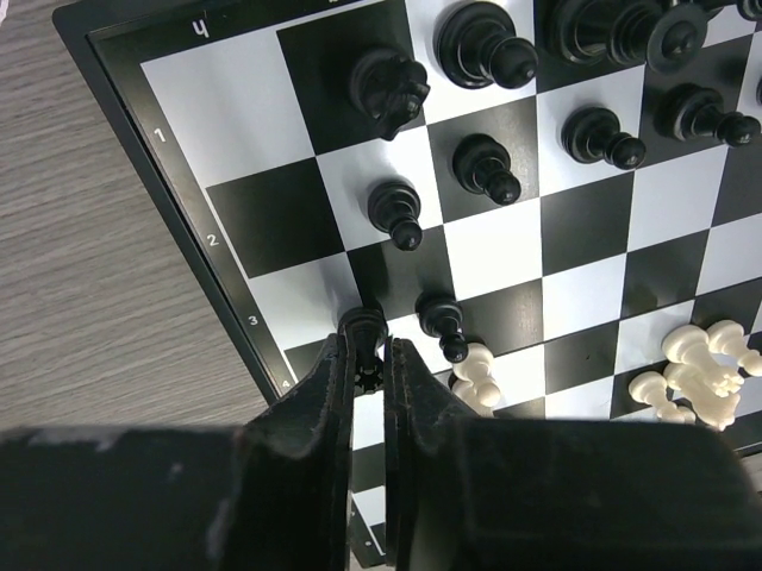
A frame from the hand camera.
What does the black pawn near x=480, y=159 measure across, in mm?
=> 15 millimetres
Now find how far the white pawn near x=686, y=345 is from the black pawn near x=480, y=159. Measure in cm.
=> 12.8 centimetres
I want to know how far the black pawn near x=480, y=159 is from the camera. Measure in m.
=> 0.128 metres
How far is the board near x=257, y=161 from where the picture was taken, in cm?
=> 12.6 centimetres
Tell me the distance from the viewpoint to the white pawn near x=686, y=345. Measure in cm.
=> 18.8 centimetres
